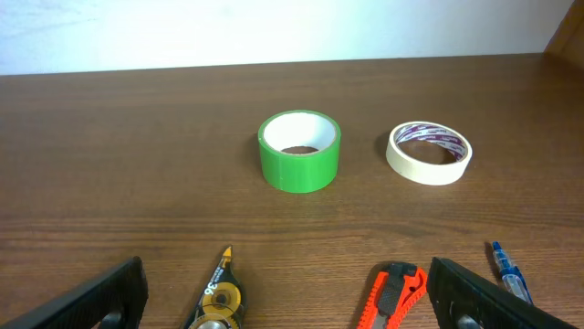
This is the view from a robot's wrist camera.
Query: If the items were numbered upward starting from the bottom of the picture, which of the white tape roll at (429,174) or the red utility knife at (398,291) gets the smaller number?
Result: the red utility knife
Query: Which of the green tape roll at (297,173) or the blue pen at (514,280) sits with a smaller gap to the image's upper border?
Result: the green tape roll
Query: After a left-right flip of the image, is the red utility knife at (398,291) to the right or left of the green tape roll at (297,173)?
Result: left
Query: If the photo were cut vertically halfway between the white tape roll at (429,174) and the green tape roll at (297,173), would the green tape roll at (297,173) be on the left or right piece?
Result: left
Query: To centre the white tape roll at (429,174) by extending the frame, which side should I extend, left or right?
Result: right
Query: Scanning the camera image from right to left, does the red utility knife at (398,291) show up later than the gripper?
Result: no
